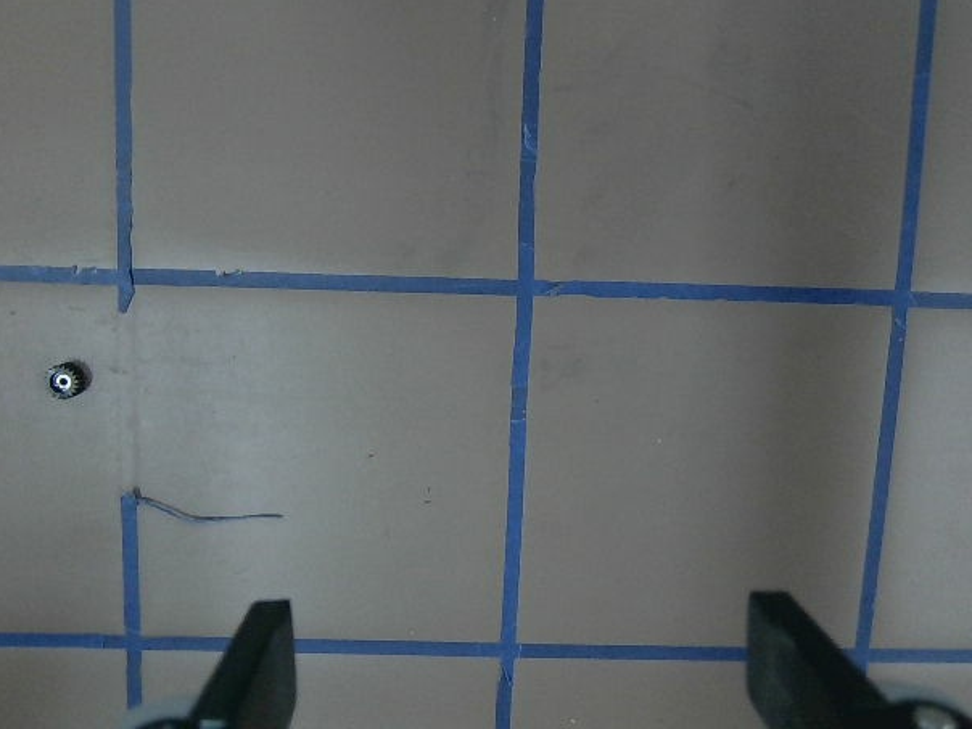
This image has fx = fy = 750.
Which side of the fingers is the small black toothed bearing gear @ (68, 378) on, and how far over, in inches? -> 10.0 to the left
